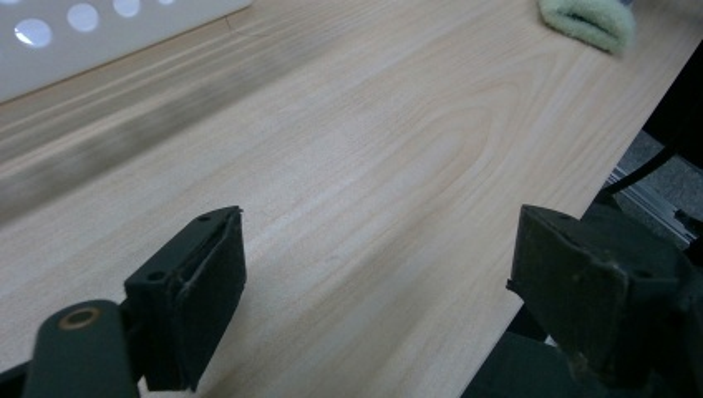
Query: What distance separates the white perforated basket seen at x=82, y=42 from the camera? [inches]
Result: 4.8 in
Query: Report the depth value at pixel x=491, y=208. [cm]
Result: 14.7 cm
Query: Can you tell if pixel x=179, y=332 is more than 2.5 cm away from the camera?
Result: Yes
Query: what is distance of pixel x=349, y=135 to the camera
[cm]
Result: 14.8 cm
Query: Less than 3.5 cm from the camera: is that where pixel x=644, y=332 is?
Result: No
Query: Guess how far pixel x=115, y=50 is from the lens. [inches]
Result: 5.3 in
